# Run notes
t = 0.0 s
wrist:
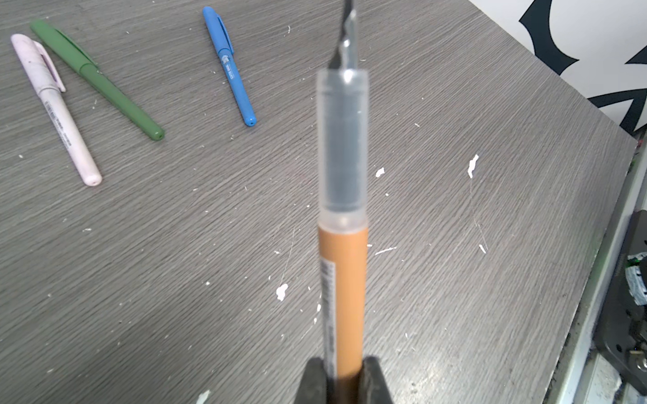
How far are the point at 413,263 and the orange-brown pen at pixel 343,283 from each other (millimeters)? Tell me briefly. Around 189 mm, point to point.
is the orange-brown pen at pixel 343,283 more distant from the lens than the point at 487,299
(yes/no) No
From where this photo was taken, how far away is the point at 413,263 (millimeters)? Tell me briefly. Looks like 249 mm.
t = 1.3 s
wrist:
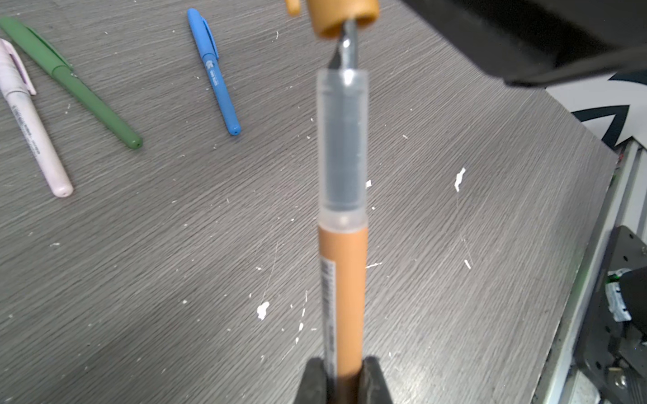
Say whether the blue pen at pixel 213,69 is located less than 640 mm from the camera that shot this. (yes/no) Yes
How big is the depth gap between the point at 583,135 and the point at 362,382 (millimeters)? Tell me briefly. Approximately 344 mm.
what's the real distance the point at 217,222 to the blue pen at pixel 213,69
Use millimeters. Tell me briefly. My estimate is 136 mm.
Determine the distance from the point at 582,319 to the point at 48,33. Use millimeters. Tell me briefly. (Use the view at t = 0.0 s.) ~508 mm
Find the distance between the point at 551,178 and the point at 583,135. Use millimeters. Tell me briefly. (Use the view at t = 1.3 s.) Straight line: 138 mm.
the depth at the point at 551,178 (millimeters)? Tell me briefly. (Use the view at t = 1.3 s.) I'd estimate 362 mm.
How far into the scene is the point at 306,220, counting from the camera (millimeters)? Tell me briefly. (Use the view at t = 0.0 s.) About 244 mm.
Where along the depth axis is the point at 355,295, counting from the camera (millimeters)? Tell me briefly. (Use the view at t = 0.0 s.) Its depth is about 78 mm.
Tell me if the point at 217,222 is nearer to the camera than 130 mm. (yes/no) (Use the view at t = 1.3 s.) No
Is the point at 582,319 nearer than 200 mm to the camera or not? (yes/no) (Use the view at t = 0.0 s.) No
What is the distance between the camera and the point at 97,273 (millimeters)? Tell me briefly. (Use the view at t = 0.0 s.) The depth is 197 mm.
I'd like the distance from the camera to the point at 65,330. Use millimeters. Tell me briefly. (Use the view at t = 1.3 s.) That's 179 mm.
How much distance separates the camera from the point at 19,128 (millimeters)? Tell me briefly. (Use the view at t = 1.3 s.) 221 mm or so.
